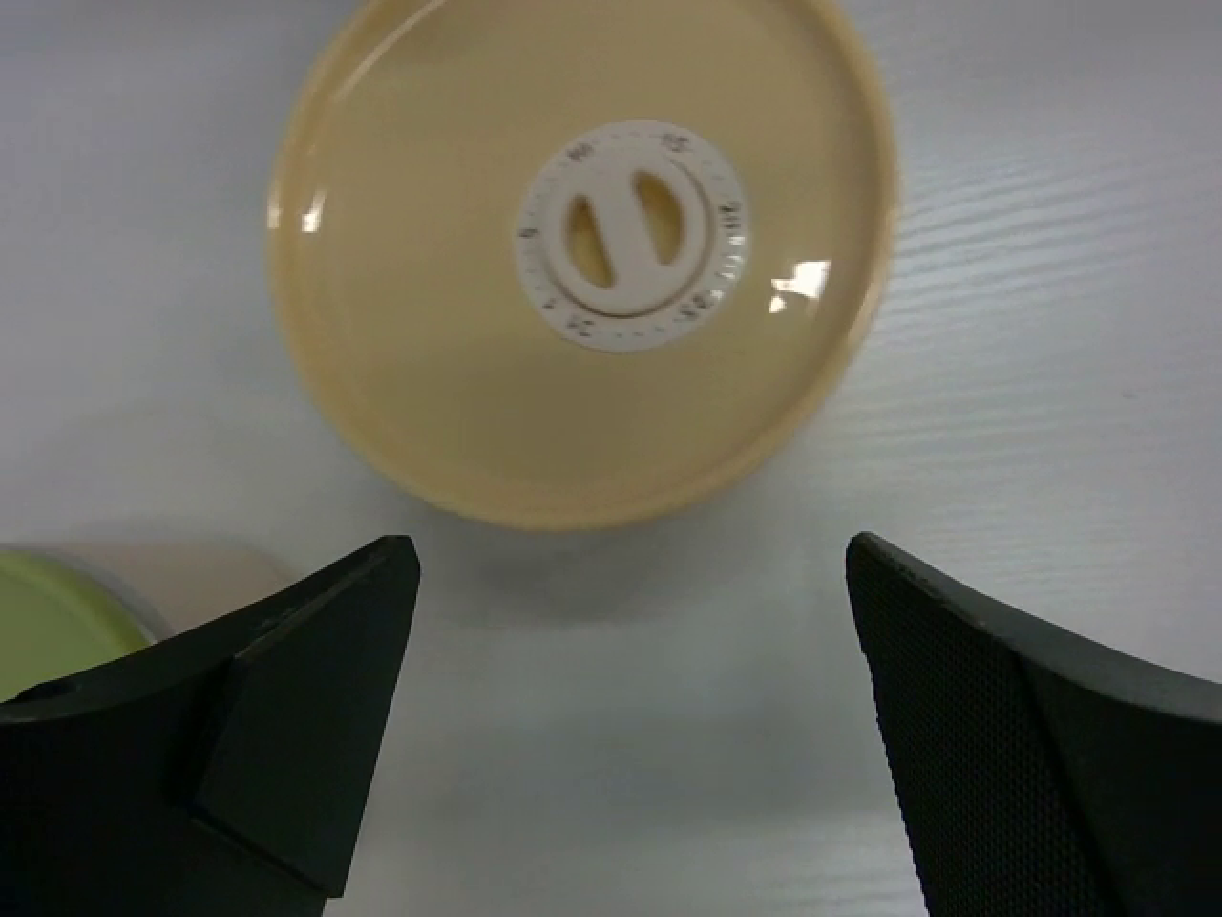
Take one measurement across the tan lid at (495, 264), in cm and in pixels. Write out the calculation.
Real span ≈ 11.2 cm
Endpoints: (272, 264), (884, 264)
Apparent span = 884 − 272 = 612 px
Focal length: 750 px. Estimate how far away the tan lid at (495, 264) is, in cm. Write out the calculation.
Distance = focal length × real span / apparent span = 750 × 11.2 / 612 = 13.7 cm
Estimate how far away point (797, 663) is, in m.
0.186
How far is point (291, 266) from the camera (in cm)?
14.3
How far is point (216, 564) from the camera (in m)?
0.216
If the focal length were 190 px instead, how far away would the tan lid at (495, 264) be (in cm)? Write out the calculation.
Distance = focal length × real span / apparent span = 190 × 11.2 / 612 = 3.5 cm
